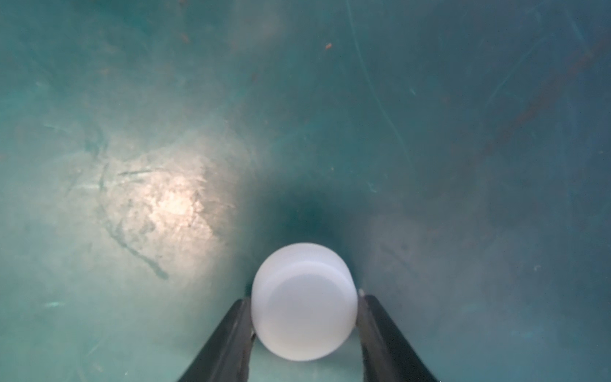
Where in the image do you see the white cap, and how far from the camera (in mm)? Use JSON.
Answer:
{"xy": [304, 309], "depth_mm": 90}

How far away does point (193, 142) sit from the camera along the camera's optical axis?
0.281ft

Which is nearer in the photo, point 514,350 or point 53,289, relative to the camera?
point 53,289

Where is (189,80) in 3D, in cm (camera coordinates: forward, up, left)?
(8.1, 3.6, 4.0)

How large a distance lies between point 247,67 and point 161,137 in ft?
0.124

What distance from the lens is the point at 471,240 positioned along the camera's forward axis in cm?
10.9

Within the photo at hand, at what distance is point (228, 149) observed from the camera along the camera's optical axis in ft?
0.288

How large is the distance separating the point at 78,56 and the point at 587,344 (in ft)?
0.807

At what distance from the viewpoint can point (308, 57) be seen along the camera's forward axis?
0.276 feet

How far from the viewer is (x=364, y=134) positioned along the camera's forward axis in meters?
0.092

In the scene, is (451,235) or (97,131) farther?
(451,235)

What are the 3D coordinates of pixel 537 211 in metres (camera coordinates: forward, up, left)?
(0.109, -0.008, -0.100)

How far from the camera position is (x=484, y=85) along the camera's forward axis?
9.4 cm

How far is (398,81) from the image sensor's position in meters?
0.090

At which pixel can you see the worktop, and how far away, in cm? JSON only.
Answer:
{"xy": [99, 120], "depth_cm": 8.0}

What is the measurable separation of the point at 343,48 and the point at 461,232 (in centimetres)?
8.5

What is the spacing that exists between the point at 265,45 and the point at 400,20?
4.9cm

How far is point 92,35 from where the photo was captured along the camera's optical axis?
0.075m
